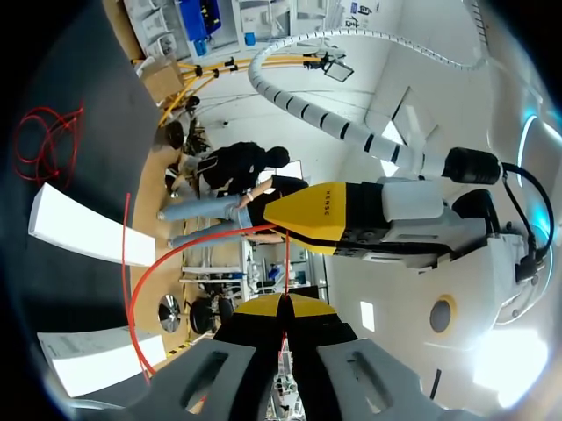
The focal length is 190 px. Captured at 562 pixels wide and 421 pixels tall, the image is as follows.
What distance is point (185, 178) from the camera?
174.0cm

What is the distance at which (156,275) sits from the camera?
4.199ft

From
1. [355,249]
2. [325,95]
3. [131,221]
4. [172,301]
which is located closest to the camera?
[355,249]

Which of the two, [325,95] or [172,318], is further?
[325,95]

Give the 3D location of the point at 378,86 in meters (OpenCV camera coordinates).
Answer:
(1.313, -1.812, 1.900)

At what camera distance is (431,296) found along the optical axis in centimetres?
138.7

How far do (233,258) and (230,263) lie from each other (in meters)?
0.214

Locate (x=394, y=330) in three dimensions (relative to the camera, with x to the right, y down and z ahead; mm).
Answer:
(1633, 1734, 2016)

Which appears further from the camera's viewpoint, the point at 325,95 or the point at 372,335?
the point at 372,335

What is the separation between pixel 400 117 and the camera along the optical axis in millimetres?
1676

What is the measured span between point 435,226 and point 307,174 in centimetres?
437.9

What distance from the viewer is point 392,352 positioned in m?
1.921

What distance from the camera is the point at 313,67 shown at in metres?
1.305

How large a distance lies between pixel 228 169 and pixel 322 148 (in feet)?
7.804

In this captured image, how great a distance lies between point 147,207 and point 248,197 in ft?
3.033

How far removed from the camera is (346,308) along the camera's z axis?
165.02 inches

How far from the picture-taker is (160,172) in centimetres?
147.2

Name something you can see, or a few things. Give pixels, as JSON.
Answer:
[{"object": "red tape", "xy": [163, 258]}]
